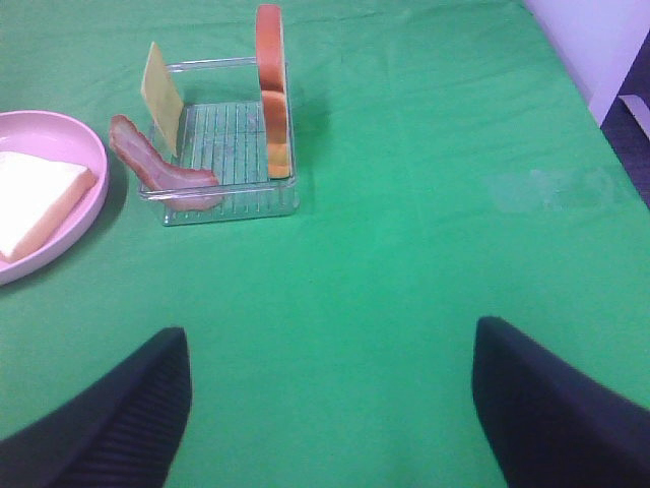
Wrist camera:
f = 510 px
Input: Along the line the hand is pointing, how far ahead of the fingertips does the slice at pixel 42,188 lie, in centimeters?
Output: 33.4 centimeters
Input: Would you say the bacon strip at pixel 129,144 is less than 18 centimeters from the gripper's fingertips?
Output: nope
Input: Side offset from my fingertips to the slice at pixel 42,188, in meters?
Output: left: 0.240 meters
